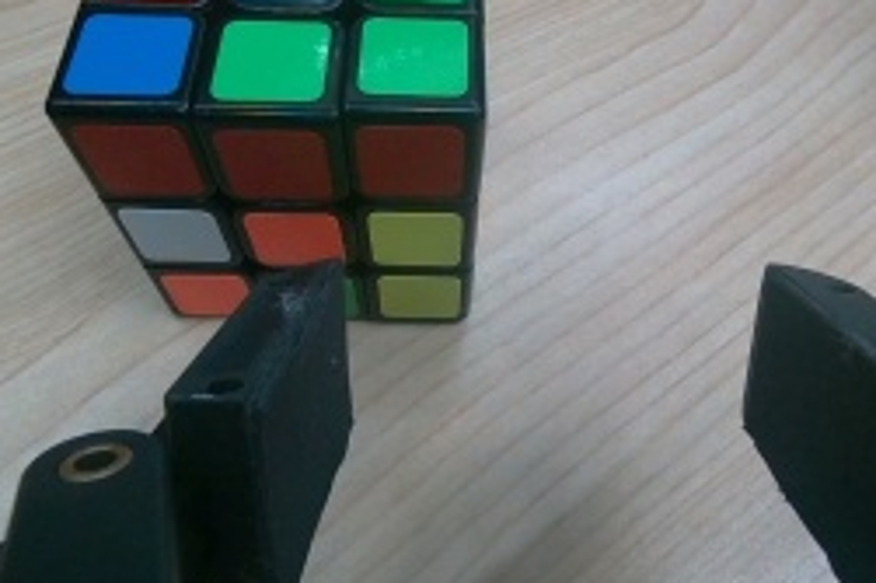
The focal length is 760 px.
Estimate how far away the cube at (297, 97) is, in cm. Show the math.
Physical size ≈ 5.4 cm
Endpoints: (50, 97), (483, 97)
Size in the image = 483 − 50 = 433 px
Depth = focal length × physical size ÷ size in the image = 760 × 5.4 ÷ 433 = 9.5 cm
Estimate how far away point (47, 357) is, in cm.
13.7
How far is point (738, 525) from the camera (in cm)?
13.0
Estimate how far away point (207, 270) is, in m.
0.114
